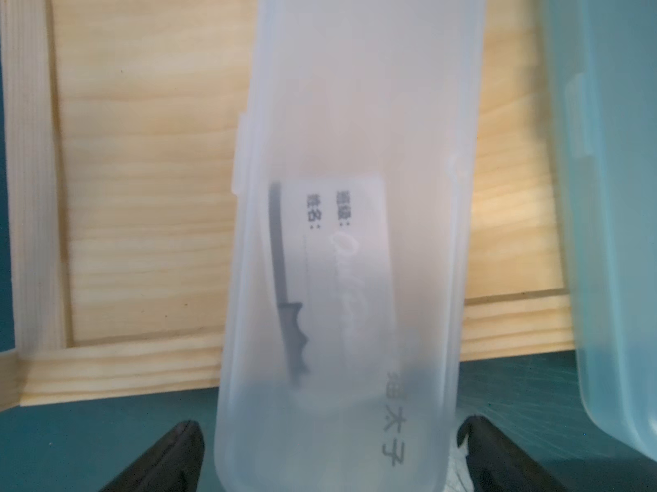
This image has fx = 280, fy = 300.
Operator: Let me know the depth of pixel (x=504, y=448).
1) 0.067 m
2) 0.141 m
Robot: 1) 0.067 m
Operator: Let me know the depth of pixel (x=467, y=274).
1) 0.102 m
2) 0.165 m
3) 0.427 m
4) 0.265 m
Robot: 1) 0.102 m
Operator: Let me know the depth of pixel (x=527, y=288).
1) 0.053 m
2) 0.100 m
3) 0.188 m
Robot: 2) 0.100 m
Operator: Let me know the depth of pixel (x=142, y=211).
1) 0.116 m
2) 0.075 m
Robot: 1) 0.116 m
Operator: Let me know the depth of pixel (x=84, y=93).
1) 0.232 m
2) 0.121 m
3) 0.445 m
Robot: 2) 0.121 m
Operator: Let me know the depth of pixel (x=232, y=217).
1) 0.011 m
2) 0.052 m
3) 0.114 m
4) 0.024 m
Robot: 3) 0.114 m
